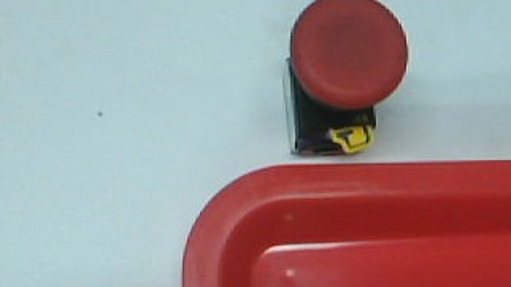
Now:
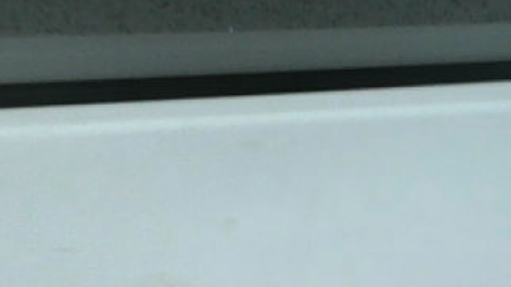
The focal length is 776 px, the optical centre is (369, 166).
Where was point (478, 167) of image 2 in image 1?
out of view
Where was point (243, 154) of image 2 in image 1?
out of view
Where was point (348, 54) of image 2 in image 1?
out of view
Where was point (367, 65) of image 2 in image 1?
out of view
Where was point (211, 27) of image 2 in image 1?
out of view
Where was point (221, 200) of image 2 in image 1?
out of view
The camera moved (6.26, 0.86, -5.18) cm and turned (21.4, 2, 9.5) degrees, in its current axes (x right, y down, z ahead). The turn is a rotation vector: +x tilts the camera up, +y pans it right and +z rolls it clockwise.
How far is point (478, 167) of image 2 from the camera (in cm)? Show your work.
Same point in image 1: out of view, so can't triangulate
Depth by eye ≈ 45.7 cm
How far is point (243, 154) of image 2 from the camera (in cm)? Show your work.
Same point in image 1: out of view, so can't triangulate
Depth by eye ≈ 43.7 cm
